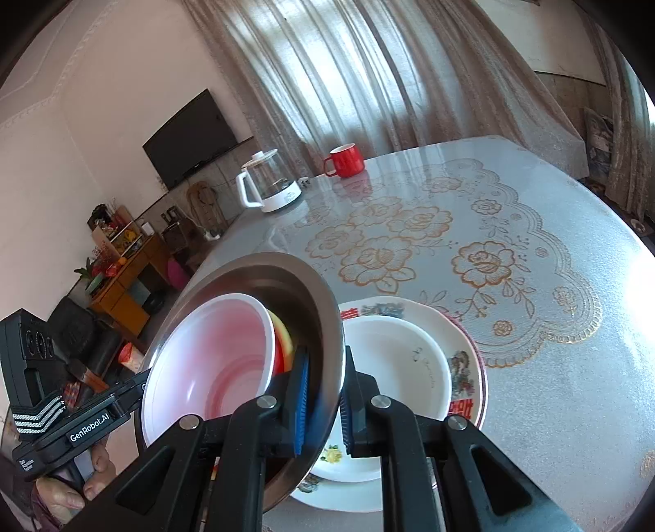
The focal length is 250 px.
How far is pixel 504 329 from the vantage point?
7.99 inches

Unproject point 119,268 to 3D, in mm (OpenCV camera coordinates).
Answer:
(-2272, -197, 2156)

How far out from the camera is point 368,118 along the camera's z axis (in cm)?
147.9

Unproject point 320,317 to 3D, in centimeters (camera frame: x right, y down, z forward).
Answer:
(0.0, 1.4, 11.1)

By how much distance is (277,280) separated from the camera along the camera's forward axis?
14.9 centimetres

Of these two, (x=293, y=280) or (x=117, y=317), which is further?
(x=117, y=317)

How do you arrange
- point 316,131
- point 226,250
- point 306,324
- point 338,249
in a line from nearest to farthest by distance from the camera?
point 306,324 < point 338,249 < point 226,250 < point 316,131

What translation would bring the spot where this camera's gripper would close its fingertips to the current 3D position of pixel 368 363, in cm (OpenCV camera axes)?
(4.4, 3.7, 10.2)

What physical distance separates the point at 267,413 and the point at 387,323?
6.89 inches

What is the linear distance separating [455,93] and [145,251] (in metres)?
3.33

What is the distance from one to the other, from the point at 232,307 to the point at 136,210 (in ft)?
10.88

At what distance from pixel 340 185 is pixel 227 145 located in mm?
1703

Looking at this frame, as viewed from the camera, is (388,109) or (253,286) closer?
(253,286)

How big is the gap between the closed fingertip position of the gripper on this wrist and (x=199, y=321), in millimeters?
93

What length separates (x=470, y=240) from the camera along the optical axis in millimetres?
312

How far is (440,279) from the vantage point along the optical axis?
0.29 meters

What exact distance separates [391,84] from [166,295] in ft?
10.37

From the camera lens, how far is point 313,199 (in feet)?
2.16

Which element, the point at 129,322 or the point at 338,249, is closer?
the point at 338,249

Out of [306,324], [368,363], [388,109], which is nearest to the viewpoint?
[306,324]

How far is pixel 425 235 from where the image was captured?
362mm

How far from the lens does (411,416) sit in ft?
0.23

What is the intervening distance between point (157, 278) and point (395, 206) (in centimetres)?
308.3

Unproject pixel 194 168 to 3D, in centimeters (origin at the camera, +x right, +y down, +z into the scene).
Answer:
(-120.0, -111.2, 197.1)

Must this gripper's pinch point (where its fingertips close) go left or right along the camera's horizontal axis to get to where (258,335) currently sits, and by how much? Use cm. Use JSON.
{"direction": "left", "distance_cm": 4.0}

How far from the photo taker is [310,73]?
128.6cm

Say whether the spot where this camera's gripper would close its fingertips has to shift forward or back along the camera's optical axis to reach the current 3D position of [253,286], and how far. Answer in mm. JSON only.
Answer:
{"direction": "forward", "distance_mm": 36}
